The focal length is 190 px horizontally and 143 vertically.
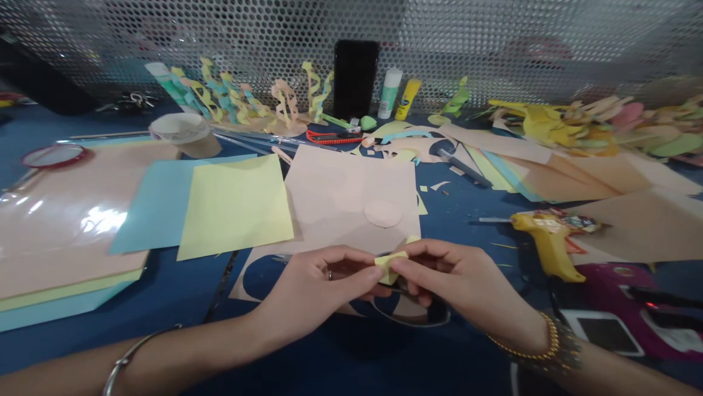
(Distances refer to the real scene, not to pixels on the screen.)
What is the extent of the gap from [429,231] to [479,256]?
96 millimetres

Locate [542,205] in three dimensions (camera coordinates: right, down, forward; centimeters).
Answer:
(29.3, 1.4, 31.0)

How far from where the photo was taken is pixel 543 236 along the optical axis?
26.1cm

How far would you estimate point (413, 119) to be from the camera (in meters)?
0.490

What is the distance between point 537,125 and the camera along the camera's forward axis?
1.335ft

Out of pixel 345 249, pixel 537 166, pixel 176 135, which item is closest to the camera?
pixel 345 249

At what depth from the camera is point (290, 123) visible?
0.380 metres

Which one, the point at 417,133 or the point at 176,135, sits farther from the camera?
the point at 417,133

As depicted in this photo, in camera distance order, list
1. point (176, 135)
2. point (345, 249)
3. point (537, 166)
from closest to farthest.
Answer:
point (345, 249) → point (176, 135) → point (537, 166)

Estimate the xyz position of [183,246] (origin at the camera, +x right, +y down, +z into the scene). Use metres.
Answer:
(-0.206, 0.078, 0.227)

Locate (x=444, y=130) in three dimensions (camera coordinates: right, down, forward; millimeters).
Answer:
(191, -186, 397)

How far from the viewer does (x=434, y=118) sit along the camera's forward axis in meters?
0.434

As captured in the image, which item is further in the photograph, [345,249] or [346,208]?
[346,208]

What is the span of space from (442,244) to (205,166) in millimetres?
375

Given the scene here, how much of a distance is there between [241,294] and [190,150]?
0.964 feet

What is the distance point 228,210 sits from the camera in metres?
0.257

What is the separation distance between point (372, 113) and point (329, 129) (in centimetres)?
13.0

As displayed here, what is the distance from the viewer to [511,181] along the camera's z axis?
336 mm

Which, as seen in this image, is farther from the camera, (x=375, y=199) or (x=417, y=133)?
(x=417, y=133)

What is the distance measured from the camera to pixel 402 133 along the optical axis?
376mm

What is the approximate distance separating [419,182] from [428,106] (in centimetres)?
27.0

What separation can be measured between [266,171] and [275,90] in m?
0.188

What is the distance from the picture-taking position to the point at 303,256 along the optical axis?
0.585 ft
